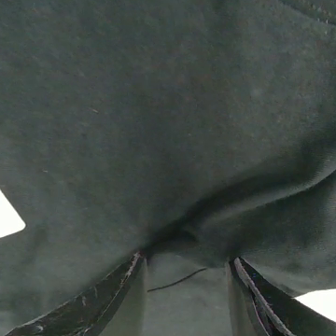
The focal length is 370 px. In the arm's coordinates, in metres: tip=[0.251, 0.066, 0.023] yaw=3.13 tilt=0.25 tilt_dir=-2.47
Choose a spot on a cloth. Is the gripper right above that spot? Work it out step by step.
Cloth: pixel (163, 90)
Going straight down, the gripper lands at: (180, 242)
Offset right in the picture ≈ -0.004 m
Offset up in the picture ≈ 0.066 m
Picture right, in the arm's axes = (cos(yaw), sin(yaw)) = (cos(3.13), sin(3.13)) = (-1.000, 0.012)
Picture up, in the arm's axes = (-sin(yaw), cos(yaw)) = (-0.012, -1.000)
Move = offset right × picture right + offset up × picture up = -0.004 × (-1.000, 0.012) + 0.066 × (-0.012, -1.000) = (0.003, -0.066) m
Target = tip + move = (0.251, 0.066) + (0.003, -0.066) = (0.254, 0.000) m
Distance to move = √(0.003² + (-0.066)²) = 0.066 m
Lined up (within 0.02 m)? 0.066 ≥ 0.02, so no
